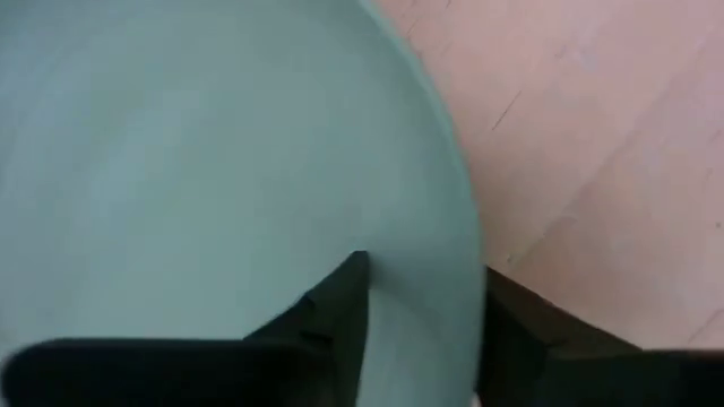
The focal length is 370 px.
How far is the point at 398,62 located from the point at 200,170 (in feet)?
0.25

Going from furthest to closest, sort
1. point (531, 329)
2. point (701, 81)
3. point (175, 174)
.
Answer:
point (175, 174) > point (701, 81) > point (531, 329)

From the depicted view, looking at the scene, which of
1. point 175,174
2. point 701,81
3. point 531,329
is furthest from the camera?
point 175,174

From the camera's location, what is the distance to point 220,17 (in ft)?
0.42

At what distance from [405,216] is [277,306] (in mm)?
51

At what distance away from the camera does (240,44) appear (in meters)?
0.12

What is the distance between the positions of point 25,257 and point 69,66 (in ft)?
0.25

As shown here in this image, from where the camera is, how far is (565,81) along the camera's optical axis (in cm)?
10.4

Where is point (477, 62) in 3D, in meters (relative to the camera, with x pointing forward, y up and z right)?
(0.110, 0.044, 0.034)

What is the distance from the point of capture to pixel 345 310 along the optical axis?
0.07 m

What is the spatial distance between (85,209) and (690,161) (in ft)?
0.66

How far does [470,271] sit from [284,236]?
5.9 cm

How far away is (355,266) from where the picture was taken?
9.4 centimetres

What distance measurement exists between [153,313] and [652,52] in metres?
0.18

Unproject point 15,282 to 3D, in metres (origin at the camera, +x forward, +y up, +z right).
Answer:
(0.143, -0.029, -0.138)

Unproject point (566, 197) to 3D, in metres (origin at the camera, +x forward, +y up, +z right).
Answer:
(0.102, 0.003, 0.056)

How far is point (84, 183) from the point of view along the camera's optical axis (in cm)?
14.1

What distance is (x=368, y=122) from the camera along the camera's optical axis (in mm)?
109

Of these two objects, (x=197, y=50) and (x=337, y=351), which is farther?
(x=197, y=50)

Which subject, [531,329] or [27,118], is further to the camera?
[27,118]

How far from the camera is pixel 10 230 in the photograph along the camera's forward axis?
0.15 m

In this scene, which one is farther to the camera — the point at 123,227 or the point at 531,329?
the point at 123,227

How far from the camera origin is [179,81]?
0.13 m
